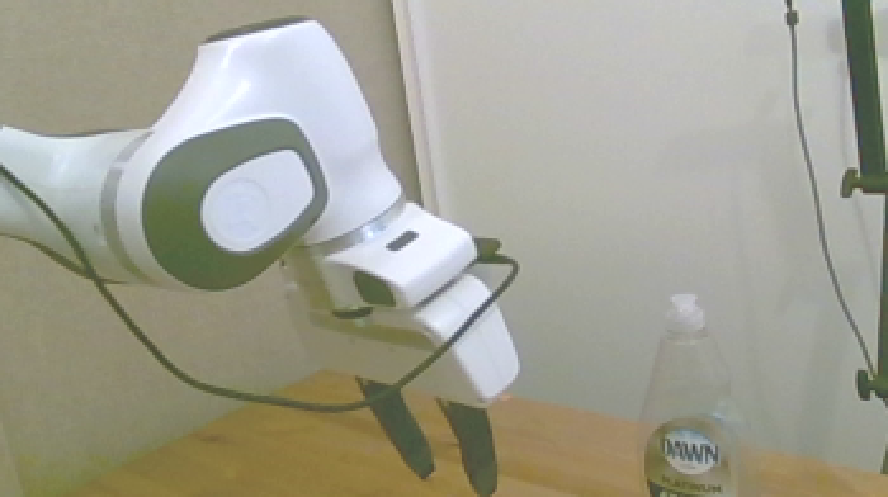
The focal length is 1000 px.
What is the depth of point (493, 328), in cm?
60.6
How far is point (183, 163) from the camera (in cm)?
51.8
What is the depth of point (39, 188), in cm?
58.2
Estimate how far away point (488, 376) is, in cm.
60.3
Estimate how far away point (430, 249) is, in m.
0.597
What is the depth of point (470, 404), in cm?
65.2
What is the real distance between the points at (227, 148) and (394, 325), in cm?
16.7
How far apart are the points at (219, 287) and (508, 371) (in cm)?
18.2
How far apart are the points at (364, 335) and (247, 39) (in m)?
0.212
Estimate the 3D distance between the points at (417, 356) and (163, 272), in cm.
17.2
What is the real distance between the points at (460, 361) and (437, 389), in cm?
5.1
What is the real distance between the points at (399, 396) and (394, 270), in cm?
17.4
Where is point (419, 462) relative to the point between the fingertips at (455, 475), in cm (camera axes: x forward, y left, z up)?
2.3, 2.7, 0.4
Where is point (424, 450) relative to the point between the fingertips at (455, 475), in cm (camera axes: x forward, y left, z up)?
2.6, 2.4, 1.3
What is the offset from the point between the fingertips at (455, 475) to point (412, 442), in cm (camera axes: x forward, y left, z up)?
1.7, 3.3, 2.1
